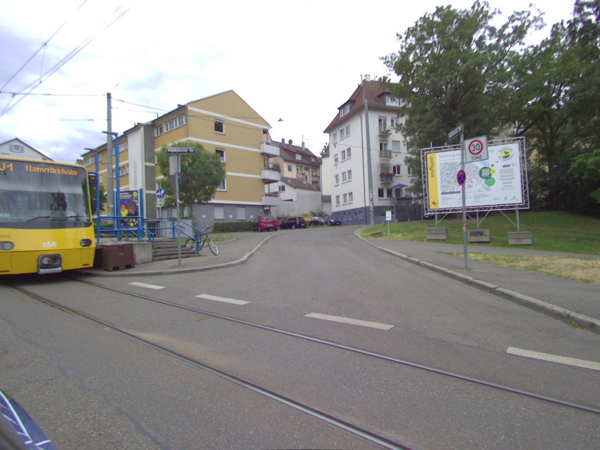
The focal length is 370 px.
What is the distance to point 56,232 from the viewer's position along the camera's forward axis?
414 inches

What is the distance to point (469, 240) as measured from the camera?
19.3 m

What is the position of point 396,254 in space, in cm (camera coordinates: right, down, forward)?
(368, 107, 1413)

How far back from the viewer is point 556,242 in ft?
63.3

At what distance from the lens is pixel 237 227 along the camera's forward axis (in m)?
37.4

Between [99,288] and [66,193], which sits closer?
[99,288]

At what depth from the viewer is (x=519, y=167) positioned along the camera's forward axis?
18.7 m

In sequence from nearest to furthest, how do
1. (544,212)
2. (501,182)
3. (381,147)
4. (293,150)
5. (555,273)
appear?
1. (555,273)
2. (501,182)
3. (544,212)
4. (381,147)
5. (293,150)

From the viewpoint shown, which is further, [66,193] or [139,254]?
[139,254]

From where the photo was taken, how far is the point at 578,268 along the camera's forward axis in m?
9.25

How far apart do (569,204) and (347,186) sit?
2692 centimetres

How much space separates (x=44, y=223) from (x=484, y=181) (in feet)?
62.6

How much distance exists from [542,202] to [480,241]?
16329 millimetres

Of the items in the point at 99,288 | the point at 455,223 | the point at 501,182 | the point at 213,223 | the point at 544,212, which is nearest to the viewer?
the point at 99,288

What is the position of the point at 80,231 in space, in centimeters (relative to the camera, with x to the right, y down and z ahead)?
(-639, 18, 1105)

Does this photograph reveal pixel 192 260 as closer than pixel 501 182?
Yes

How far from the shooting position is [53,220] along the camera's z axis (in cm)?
1058

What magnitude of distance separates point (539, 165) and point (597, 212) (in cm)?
745

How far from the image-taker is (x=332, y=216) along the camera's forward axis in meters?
54.5

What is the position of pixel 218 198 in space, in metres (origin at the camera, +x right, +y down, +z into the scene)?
(-7.85, -2.45, 36.28)

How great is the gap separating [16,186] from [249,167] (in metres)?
29.5

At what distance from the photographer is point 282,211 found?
53.3m

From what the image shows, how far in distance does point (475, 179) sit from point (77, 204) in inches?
713
